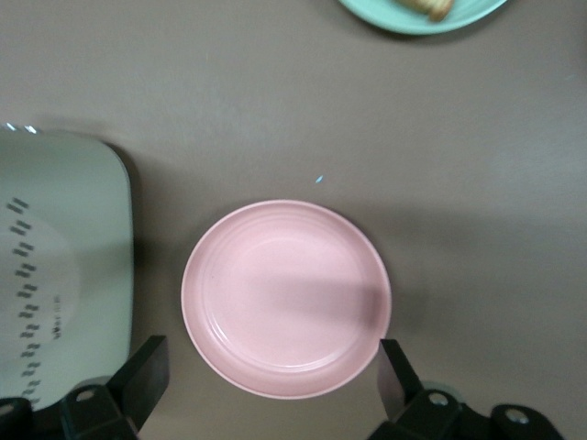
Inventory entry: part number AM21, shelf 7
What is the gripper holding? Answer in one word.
Nothing
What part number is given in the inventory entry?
The part number is AM21.
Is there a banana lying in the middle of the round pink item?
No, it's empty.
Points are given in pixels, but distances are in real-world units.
What distance is there between the spot at pixel [421, 264] and the spot at pixel [548, 104]? A rough figure will do.
roughly 183 millimetres
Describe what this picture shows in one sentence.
An empty pink plate sits on a grey surface near two dark gripper fingers, with a pale green rounded item with dark markings to the left and part of a turquoise plate with something on it at the top.
What is the direct line distance between the pink plate at pixel [286, 297] and the spot at pixel [544, 340]? A rough figure will do.
roughly 260 millimetres
